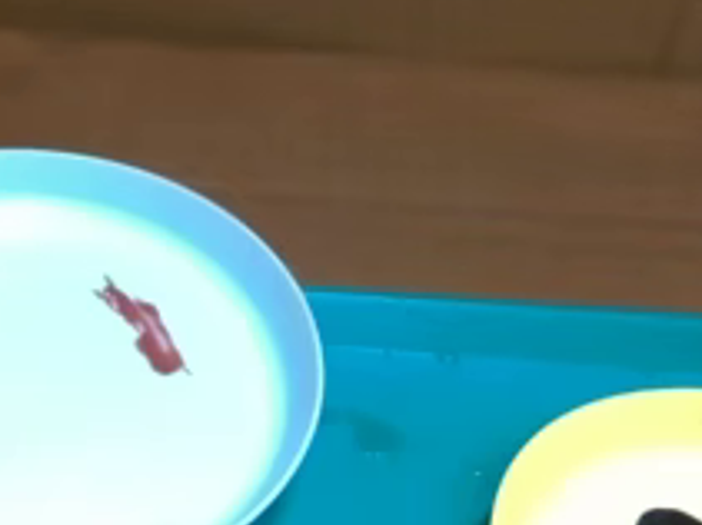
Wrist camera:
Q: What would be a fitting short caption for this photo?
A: Two round dishes and a blue tray
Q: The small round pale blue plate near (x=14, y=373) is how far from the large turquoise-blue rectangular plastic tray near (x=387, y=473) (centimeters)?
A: I'd say 11.9 centimeters.
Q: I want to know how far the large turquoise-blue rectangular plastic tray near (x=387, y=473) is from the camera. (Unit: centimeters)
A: Around 34.5 centimeters.
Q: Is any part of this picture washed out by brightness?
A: Yes, the insides of the dishes are overexposed and look nearly white.
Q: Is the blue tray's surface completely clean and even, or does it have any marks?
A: It has some darker smudges and a few small spots on it.
